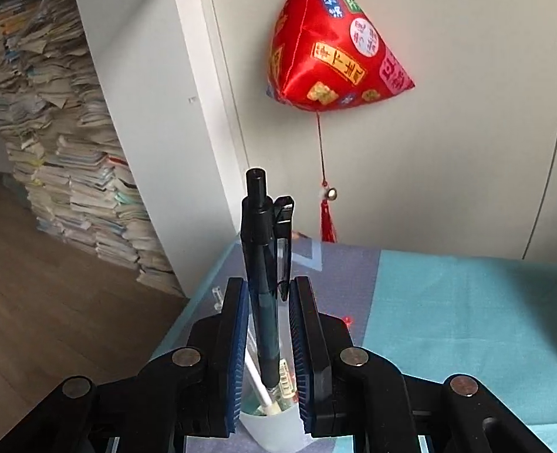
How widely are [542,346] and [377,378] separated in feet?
0.95

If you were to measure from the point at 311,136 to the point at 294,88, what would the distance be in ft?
0.76

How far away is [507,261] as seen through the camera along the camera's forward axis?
0.34 metres

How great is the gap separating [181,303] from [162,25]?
2.653 ft

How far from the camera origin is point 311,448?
0.23 m

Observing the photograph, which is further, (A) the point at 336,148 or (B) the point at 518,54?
(A) the point at 336,148

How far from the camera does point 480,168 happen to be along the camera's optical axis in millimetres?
485

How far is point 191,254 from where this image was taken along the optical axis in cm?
82.4

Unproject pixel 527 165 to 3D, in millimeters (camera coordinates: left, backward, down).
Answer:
(-379, -448, -83)

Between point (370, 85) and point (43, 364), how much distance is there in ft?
3.80

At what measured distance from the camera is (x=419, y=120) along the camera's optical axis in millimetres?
480

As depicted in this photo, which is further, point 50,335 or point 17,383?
point 50,335

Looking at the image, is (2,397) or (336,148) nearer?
(336,148)

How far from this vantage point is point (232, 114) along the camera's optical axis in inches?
23.62

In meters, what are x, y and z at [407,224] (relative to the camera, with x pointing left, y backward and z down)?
(-0.225, -0.608, 0.000)

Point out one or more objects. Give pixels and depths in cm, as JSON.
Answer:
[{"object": "dark pen", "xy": [262, 263], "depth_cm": 12.3}]

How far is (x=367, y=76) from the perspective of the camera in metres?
0.39

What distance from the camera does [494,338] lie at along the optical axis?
273 millimetres
